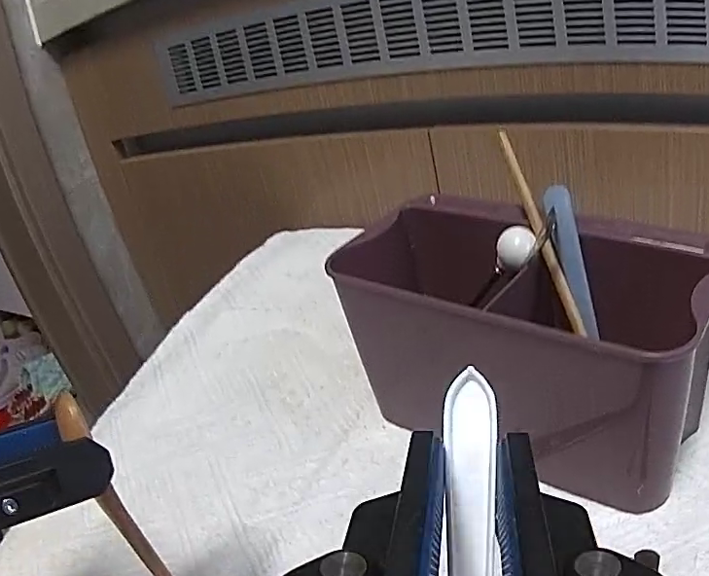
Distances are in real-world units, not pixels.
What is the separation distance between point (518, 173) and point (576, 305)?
0.074 metres

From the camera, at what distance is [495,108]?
1.536 ft

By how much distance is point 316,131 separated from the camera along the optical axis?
0.570m

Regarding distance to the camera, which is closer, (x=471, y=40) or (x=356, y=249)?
(x=356, y=249)

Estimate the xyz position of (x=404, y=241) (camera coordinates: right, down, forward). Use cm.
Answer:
(2.9, -2.7, 34.6)

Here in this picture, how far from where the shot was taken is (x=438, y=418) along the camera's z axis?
311 mm

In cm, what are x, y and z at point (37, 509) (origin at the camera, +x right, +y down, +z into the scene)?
(-9.8, 6.4, 15.3)

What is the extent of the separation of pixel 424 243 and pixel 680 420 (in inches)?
7.08

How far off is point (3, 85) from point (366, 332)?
0.606m

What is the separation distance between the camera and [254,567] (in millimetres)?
285

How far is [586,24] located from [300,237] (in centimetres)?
33.5

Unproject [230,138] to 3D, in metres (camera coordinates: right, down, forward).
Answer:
(-0.139, -0.160, 0.630)

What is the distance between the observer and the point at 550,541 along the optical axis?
7.9 cm

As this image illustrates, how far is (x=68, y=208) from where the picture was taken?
2.405 ft

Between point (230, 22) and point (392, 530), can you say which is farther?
point (230, 22)

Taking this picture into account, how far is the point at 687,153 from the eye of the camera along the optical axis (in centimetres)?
39.4

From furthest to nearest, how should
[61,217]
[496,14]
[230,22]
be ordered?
[61,217] → [230,22] → [496,14]

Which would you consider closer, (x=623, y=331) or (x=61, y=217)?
(x=623, y=331)

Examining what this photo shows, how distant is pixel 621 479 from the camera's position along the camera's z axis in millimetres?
240

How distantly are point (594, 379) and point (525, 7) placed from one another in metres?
0.307

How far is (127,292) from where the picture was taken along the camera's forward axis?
0.836m

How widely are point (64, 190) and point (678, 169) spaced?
71.7 cm

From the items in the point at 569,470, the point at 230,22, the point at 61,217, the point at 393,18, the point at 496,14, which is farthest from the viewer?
the point at 61,217
